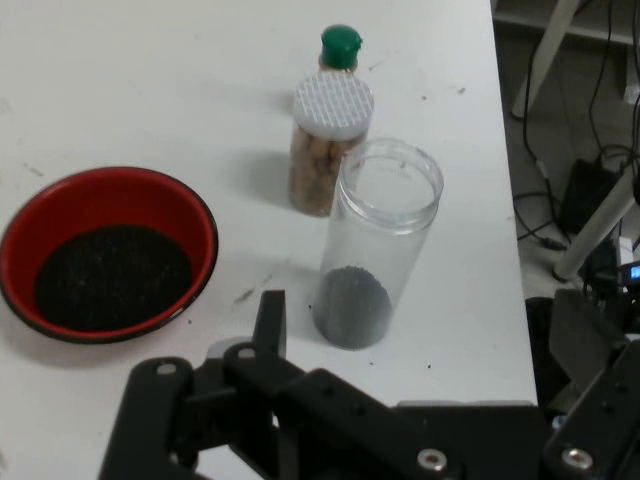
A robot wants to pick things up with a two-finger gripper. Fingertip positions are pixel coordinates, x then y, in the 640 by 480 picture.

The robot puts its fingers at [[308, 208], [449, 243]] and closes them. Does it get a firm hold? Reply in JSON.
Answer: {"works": true}

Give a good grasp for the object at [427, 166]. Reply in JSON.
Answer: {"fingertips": [[319, 192], [448, 227]]}

